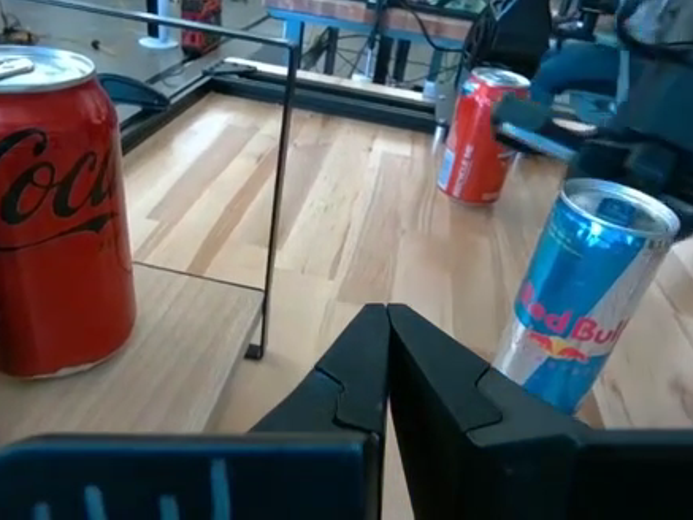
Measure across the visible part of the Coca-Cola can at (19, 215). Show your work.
Physical size ≈ 12.8 cm
Opposite edges: (3, 45), (36, 378)
Size in the image = √((36 − 3)² + (378 − 45)²) = 335 px
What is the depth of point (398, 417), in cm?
9.1
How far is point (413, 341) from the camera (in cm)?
8.5
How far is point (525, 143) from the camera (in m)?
0.315
